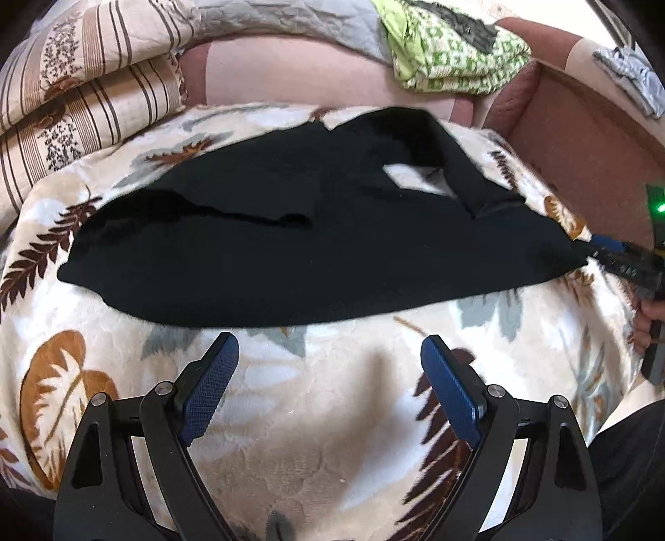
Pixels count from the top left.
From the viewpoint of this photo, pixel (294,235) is 0.176 m away.
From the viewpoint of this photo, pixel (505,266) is 0.201 m away.
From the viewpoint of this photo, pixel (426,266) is 0.182 m away.
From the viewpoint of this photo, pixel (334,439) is 0.106 m away.
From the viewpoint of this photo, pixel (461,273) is 0.186 m away.
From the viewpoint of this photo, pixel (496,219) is 0.243 m away.
